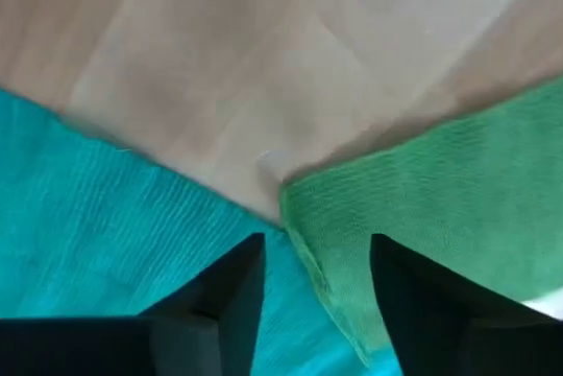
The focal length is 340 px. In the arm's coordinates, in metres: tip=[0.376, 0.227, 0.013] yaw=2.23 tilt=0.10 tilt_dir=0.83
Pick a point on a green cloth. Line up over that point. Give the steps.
Green cloth: pixel (489, 193)
Where the gripper would land: (315, 211)
Gap right in the picture ≈ 0.067 m
Gap up in the picture ≈ 0.006 m
Picture right, in the arm's axes = (cos(yaw), sin(yaw)) = (cos(2.23), sin(2.23)) = (-0.612, 0.790)
Picture up, in the arm's axes = (-sin(yaw), cos(yaw)) = (-0.790, -0.612)
Move = gap right × picture right + gap up × picture up = 0.067 × (-0.612, 0.790) + 0.006 × (-0.790, -0.612) = (-0.046, 0.049) m
Target = tip + move = (0.376, 0.227) + (-0.046, 0.049) = (0.330, 0.276) m
Length of the move = √((-0.046)² + 0.049²) = 0.067 m
Lined up already (within 0.02 m)? 0.067 ≥ 0.02, so no
